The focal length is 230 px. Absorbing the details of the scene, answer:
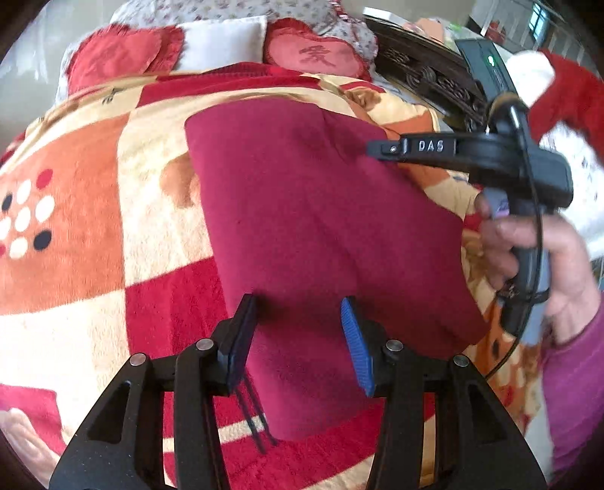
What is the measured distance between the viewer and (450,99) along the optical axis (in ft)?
2.32

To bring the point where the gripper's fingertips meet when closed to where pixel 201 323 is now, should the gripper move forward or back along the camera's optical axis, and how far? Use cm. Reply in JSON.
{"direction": "forward", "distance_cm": 2.2}

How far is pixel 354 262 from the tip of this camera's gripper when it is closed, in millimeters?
49

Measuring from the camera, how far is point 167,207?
186mm

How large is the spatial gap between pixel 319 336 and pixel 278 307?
2.9cm

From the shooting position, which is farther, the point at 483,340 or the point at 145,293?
the point at 483,340

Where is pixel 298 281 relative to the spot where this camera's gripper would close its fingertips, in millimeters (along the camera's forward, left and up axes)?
(6, 0, 15)

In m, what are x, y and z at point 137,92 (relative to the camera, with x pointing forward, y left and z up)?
(0.234, 0.247, 0.239)

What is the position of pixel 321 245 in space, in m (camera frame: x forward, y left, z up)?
(0.148, -0.015, 0.001)

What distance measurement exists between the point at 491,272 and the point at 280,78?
0.39 metres

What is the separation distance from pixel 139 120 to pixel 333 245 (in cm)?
27.5

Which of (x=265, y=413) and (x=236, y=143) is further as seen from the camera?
(x=236, y=143)

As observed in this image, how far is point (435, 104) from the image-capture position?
84.7cm

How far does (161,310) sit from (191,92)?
0.947 ft

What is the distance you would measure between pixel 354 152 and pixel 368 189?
1.78 inches

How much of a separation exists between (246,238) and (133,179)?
15.2 centimetres

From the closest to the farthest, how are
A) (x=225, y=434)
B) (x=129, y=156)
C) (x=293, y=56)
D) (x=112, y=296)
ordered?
(x=225, y=434)
(x=112, y=296)
(x=129, y=156)
(x=293, y=56)

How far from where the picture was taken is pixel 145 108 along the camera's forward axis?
22.0cm

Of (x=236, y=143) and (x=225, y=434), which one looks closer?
(x=225, y=434)

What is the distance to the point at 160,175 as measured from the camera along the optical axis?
190mm

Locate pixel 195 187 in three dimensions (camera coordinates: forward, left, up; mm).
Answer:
(194, 94, 55)

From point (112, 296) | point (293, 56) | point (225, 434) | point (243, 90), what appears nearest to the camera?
point (225, 434)

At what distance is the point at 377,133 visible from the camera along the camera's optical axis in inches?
8.52

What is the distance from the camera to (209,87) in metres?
0.26

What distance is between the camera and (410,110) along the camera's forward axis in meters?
0.42

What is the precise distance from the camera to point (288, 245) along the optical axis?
0.469ft

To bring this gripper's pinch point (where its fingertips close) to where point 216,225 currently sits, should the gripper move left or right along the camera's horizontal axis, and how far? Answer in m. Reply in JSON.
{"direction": "left", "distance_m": 0.055}
